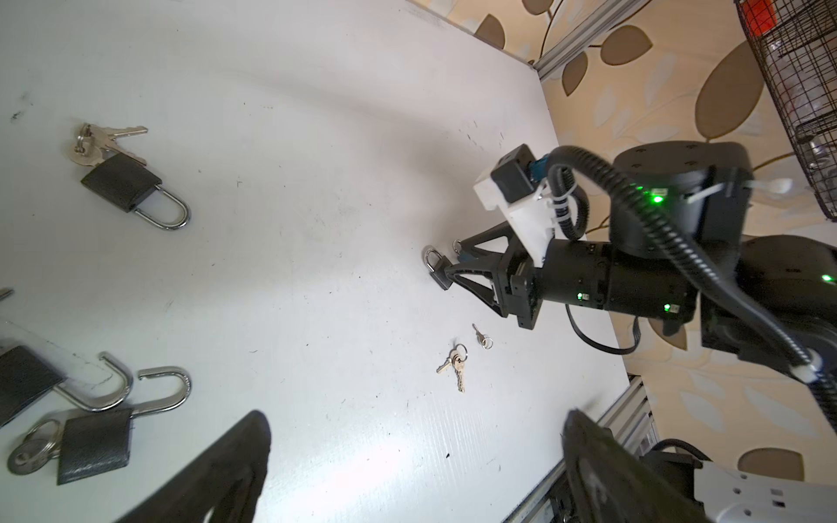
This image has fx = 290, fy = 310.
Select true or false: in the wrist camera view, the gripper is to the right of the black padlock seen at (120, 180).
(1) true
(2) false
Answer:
1
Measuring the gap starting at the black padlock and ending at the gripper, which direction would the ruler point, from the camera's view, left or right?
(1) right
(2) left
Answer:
1
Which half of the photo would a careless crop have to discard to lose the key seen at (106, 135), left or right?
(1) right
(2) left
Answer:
2
